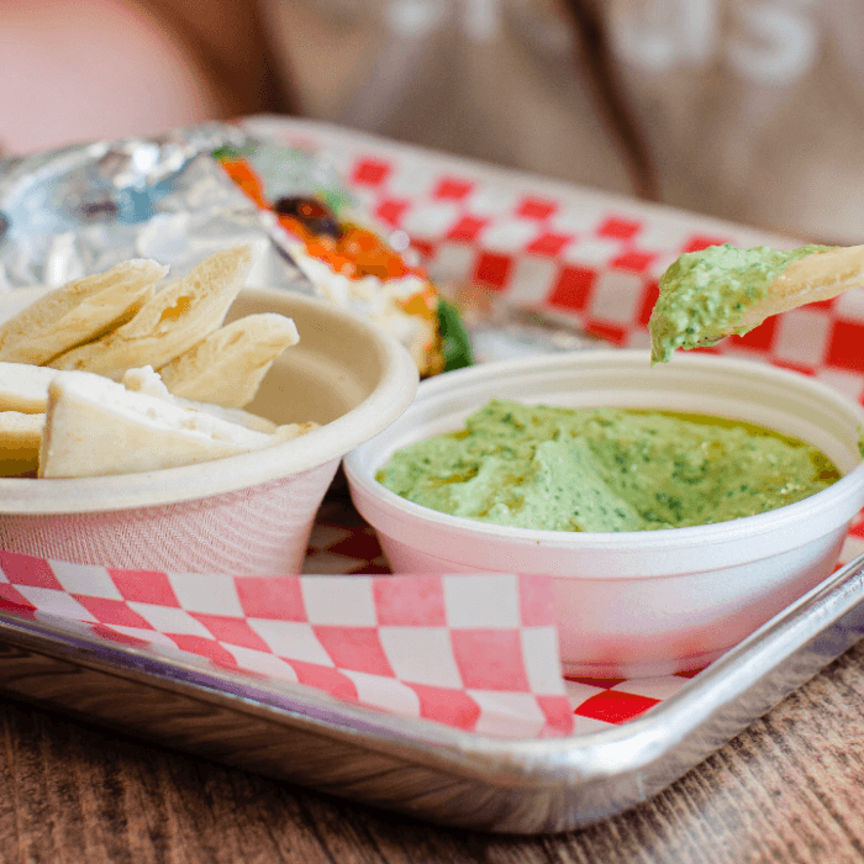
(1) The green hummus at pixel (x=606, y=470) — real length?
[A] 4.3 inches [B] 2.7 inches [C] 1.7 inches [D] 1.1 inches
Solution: A
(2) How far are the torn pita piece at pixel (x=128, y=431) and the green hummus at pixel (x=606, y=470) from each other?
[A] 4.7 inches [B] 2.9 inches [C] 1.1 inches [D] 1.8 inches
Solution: A
